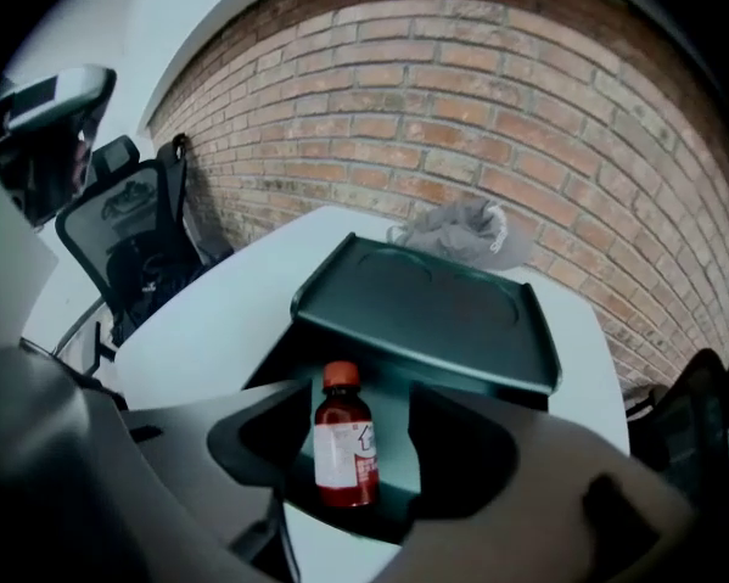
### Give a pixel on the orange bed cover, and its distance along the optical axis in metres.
no orange bed cover in this image

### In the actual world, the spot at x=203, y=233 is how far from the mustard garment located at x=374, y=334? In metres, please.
mustard garment not visible

